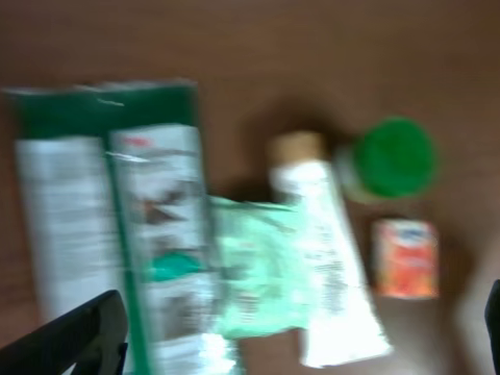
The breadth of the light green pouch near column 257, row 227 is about 7 centimetres.
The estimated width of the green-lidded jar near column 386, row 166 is 6 centimetres.
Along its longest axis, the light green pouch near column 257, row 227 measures 11 centimetres.
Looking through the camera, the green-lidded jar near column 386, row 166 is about 28 centimetres away.
